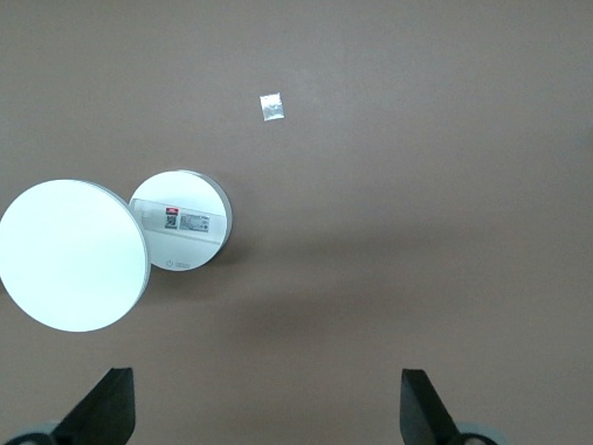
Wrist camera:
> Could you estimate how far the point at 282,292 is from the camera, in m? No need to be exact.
Roughly 0.57 m.
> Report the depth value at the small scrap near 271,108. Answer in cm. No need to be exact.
Roughly 53 cm.
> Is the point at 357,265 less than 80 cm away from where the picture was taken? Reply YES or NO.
YES.
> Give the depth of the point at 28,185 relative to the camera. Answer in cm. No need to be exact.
Roughly 55 cm.
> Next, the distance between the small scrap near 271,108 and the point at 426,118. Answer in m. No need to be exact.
Roughly 0.18 m.
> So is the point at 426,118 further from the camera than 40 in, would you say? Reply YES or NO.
NO.
